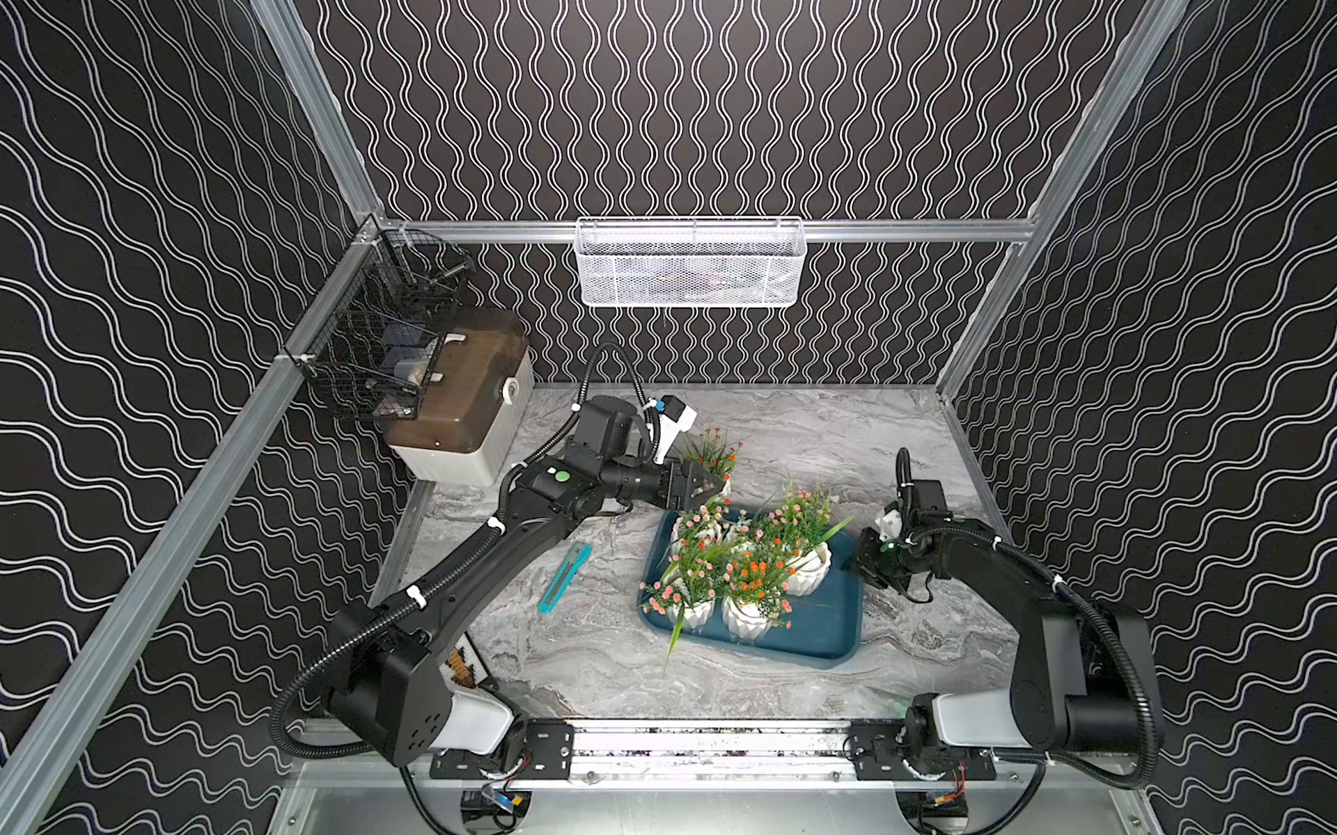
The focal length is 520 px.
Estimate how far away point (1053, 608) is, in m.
0.460
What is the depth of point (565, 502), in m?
0.546
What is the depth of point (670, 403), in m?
0.687
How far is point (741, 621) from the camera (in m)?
0.810
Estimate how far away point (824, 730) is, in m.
0.788
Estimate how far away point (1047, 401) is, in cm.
92.1
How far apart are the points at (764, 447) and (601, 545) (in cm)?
40.2
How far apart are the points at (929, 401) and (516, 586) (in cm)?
98.0
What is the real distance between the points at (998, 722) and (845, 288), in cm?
81.1
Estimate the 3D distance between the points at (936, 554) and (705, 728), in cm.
42.5
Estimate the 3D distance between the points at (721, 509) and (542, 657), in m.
0.379
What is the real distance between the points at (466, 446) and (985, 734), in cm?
86.5
